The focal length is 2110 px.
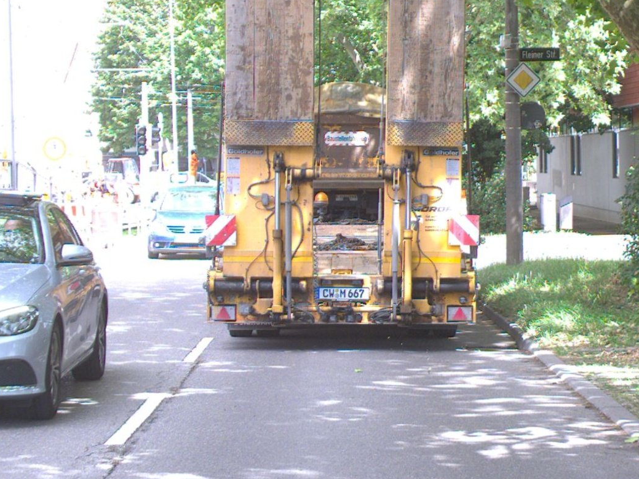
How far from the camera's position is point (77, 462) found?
39.6 ft

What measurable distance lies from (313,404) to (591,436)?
2.76m

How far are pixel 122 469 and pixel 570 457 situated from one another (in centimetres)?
262

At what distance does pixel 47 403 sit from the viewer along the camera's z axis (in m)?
14.2

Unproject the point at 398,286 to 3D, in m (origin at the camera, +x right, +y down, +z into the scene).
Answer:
(0.73, 0.43, 19.46)

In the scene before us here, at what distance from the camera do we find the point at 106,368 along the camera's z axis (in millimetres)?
17050

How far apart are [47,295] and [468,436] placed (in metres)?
3.00

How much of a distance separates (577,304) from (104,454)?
33.1ft

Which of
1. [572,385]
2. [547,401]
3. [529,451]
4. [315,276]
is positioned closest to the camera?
[529,451]

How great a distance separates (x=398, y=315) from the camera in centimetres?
1952

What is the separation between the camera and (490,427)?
45.7ft

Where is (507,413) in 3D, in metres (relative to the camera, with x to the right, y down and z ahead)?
(1.34, 1.23, 15.00)

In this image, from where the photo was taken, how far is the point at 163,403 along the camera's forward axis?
15469 mm

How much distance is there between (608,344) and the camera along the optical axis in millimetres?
19509

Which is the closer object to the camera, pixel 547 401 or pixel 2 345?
pixel 2 345

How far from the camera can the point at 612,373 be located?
57.8 feet

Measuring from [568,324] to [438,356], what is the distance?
140 cm

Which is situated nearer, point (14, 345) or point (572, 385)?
point (14, 345)

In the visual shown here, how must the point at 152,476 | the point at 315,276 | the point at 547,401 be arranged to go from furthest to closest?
1. the point at 315,276
2. the point at 547,401
3. the point at 152,476

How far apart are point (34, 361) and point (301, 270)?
578cm

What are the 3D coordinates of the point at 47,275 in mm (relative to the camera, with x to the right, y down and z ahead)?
(-1907, 251, 14842)

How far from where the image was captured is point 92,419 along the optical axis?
47.2 ft

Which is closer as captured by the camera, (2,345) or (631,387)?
(2,345)
